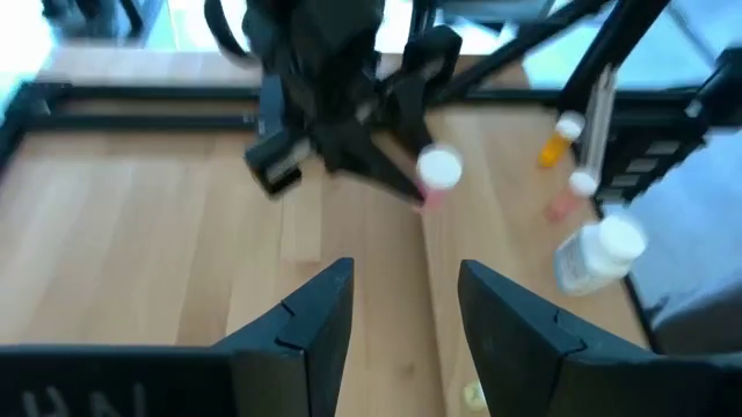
Compute the position of the small medicine bottle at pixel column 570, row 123 relative to the camera in centimetres. Axis convention: x right, y down, z forward.
Answer: (21.3, -9.5, 40.4)
